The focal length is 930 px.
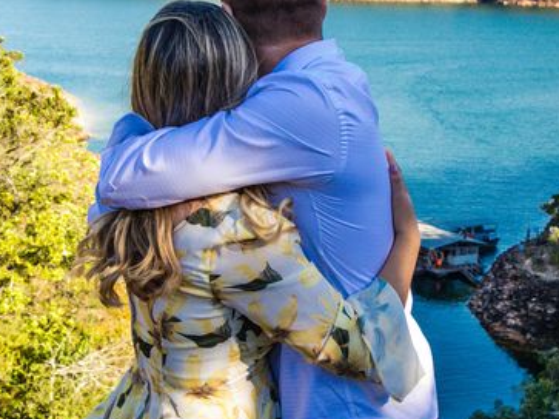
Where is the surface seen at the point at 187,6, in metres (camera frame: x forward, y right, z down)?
(1.49, -0.15, -0.33)

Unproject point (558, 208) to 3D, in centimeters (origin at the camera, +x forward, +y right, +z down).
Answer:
(2884, 862, -3)

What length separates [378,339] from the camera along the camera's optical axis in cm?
149

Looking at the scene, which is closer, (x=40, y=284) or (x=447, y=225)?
(x=40, y=284)

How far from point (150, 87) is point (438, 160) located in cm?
3675

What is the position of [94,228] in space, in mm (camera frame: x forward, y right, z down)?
(1577, -313, 32)

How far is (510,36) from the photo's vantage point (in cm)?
7655

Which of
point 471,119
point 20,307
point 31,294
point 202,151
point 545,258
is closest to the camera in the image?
point 202,151

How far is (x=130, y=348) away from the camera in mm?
10295

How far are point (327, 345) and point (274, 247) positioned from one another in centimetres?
17

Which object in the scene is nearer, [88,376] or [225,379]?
[225,379]

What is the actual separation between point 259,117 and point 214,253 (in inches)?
8.8

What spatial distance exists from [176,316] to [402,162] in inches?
1372

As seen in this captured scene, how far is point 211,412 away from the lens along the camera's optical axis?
5.12ft

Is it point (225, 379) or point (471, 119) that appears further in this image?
point (471, 119)

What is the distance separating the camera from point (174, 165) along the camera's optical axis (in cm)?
143

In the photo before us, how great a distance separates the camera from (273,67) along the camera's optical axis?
1.60 metres

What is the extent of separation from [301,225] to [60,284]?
9.10 meters

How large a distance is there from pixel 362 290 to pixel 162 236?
35 centimetres

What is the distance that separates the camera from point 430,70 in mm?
59005

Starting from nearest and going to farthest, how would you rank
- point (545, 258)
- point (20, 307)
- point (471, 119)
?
point (20, 307) → point (545, 258) → point (471, 119)

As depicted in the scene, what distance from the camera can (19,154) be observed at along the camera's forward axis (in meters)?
8.90

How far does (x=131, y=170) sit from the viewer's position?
146 centimetres
